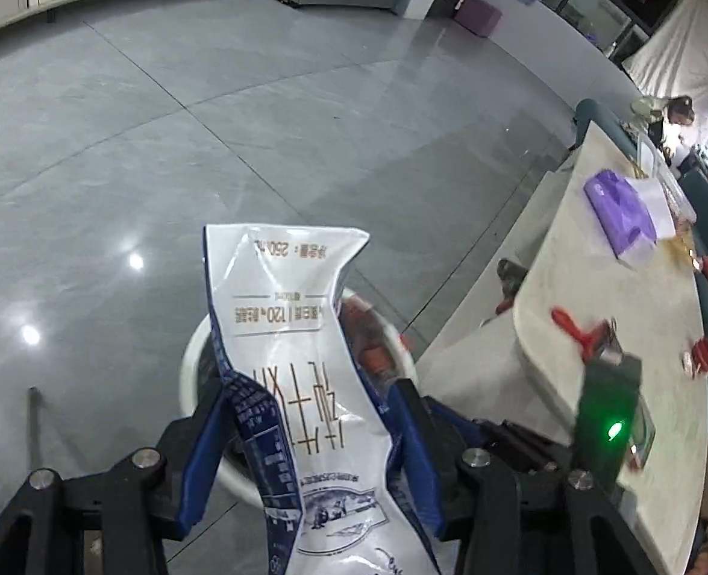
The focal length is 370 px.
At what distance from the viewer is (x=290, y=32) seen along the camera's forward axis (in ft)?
4.19

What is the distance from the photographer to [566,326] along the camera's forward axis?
0.32 metres

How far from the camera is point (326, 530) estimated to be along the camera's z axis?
8.8 centimetres

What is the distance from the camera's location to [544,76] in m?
2.79

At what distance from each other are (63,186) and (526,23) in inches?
148.02

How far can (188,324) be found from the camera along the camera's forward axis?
1.932ft

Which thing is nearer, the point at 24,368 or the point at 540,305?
the point at 540,305

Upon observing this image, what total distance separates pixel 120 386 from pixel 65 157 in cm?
56.6

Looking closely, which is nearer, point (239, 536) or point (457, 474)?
point (457, 474)

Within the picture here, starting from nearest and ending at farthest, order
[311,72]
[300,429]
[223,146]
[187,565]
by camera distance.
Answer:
[300,429], [187,565], [223,146], [311,72]

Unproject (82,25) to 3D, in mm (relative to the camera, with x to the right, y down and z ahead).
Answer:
(-1014, -1042, 868)

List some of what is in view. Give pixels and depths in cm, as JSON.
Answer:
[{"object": "crumpled carton", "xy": [310, 413], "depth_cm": 10.2}]

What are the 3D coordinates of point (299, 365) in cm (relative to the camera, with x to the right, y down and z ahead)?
(-1.6, 2.3, 10.7)

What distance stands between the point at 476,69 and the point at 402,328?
2.03 meters

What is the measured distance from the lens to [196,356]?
0.32m

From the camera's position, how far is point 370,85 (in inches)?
49.45

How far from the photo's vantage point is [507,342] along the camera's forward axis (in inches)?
14.66

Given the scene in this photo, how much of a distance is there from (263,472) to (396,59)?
1.83m
